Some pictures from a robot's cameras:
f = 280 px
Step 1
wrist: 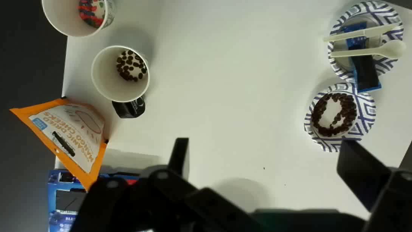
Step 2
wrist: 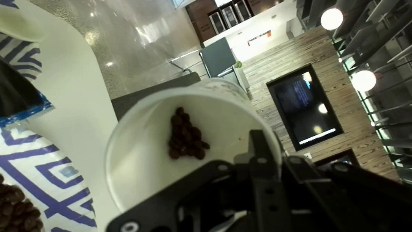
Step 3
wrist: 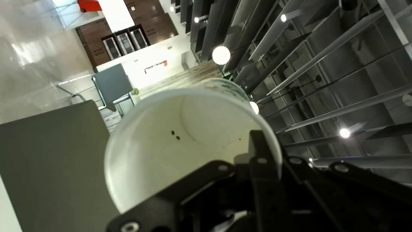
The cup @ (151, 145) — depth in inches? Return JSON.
{"estimate_in": 7.6}
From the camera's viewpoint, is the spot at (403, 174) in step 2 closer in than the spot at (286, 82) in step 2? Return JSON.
{"estimate": true}
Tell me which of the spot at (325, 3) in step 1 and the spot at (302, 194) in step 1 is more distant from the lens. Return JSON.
{"estimate": "spot at (302, 194) in step 1"}
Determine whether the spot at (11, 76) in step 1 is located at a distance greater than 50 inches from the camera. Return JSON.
{"estimate": false}
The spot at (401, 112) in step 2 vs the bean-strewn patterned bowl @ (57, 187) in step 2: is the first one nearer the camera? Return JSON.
{"estimate": false}
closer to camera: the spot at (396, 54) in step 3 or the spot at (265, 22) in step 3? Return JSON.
{"estimate": "spot at (396, 54) in step 3"}
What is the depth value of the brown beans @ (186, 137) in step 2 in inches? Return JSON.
{"estimate_in": 8.3}
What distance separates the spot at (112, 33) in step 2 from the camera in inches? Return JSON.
{"estimate_in": 92.9}
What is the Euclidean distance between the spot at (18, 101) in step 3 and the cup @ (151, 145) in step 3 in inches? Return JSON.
{"estimate_in": 97.2}
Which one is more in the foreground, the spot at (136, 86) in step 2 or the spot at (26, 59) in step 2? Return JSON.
{"estimate": "spot at (26, 59) in step 2"}
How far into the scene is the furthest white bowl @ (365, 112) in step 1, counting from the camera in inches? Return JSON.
{"estimate_in": 22.6}
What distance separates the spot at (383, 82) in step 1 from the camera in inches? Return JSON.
{"estimate_in": 22.9}
